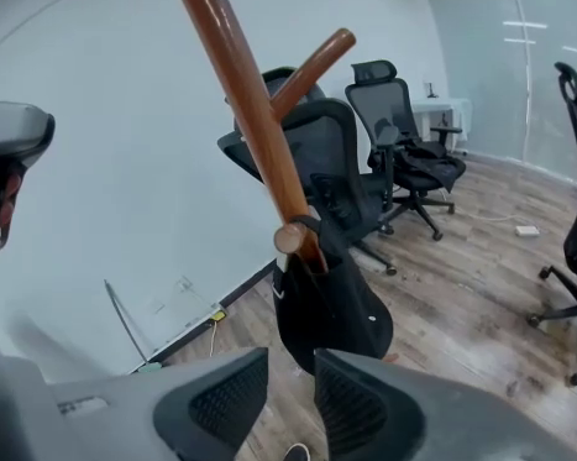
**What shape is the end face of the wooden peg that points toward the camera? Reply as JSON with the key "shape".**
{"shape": "round"}

**Is point x=219, y=323 nearer to the camera than point x=381, y=197, or the other way round? Use a full sentence.**
Of the two, point x=381, y=197 and point x=219, y=323, the one nearest the camera is point x=381, y=197.

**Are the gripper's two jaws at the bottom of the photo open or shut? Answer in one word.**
Open

**Can you tell how far the reddish-brown wooden coat rack seen at x=246, y=99 is from the camera, in millimeters? Use a full sentence.**
From the lens, the reddish-brown wooden coat rack seen at x=246, y=99 is about 136 millimeters away.

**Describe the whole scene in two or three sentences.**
A gripper with dark, textured pads reaches toward a black bag hanging from a peg on a reddish-brown wooden pole. Behind it are black mesh office chairs on a wood-look floor, next to a plain pale wall. A power strip and some cables lie along the base of the wall.

